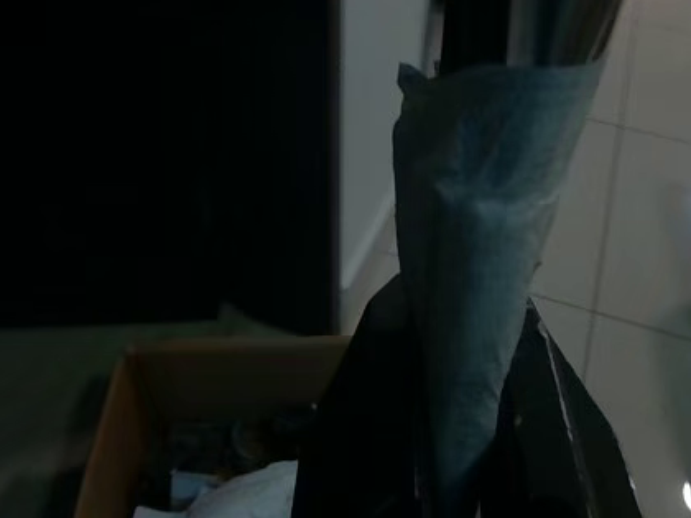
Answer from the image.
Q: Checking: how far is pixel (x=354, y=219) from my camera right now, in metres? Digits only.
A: 0.859
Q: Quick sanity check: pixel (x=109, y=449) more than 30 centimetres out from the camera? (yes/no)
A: yes
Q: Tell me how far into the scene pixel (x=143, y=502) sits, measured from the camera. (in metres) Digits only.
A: 0.728
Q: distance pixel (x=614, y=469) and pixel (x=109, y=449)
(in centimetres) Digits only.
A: 68.7
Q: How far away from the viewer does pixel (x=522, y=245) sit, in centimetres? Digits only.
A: 6.0
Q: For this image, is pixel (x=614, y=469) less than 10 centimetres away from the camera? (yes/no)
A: yes
